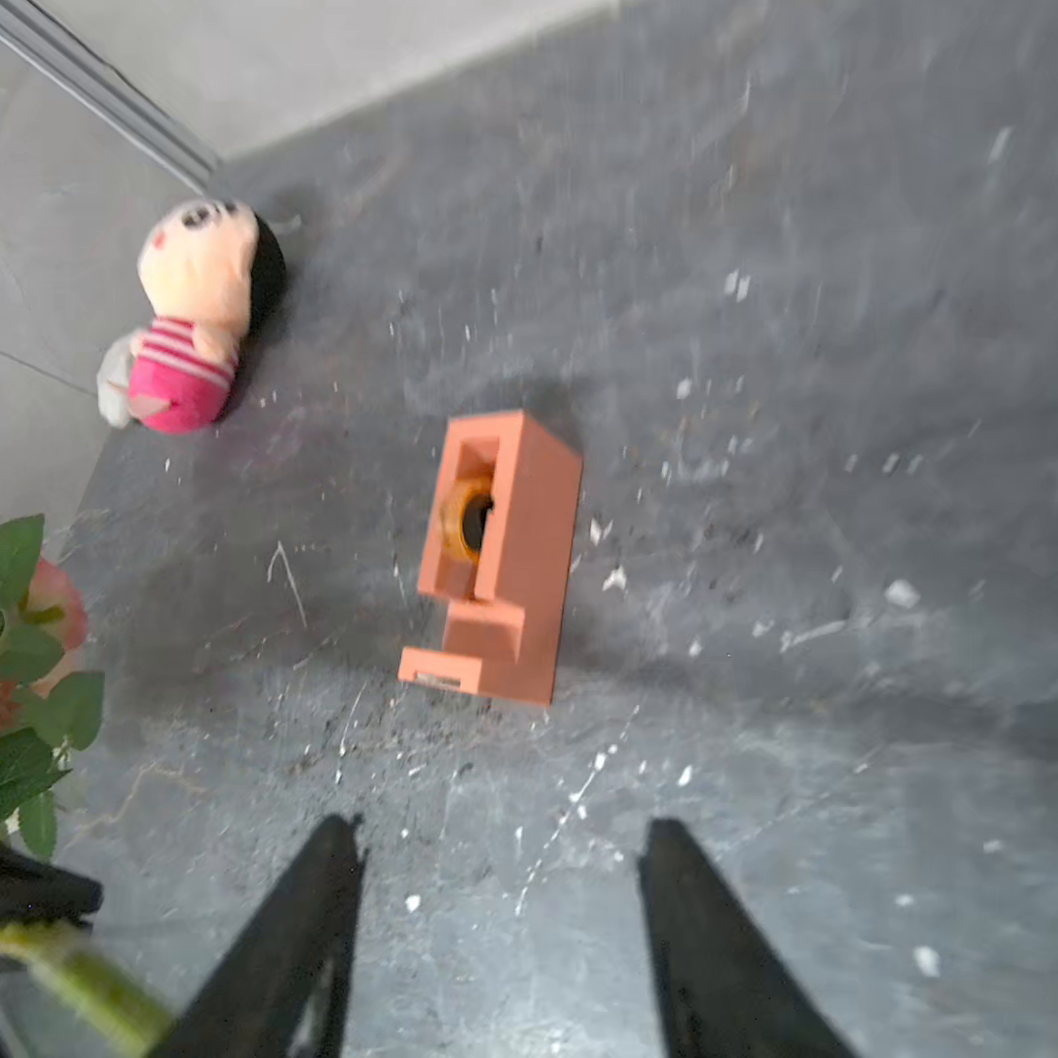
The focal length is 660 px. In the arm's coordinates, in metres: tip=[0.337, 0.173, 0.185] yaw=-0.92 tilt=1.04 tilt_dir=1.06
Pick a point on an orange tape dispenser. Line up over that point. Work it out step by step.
Orange tape dispenser: at (498, 554)
Going straight down, the gripper lands at: (803, 828)
Error right in the picture ~ -0.090 m
Error up in the picture ~ 0.093 m
Picture right, in the arm's axes = (cos(yaw), sin(yaw)) = (cos(-0.92), sin(-0.92)) = (0.606, -0.796)
Picture up, in the arm's axes = (-sin(yaw), cos(yaw)) = (0.796, 0.606)
Move = error right * picture right + error up * picture up = -0.090 * (0.606, -0.796) + 0.093 * (0.796, 0.606) = (0.019, 0.128) m
New position = tip + move = (0.337, 0.173) + (0.019, 0.128) = (0.356, 0.301) m
Distance to move = sqrt(0.019**2 + 0.128**2) = 0.129 m
Lined up before moving (within 0.02 m)? 0.129 >= 0.02, so no
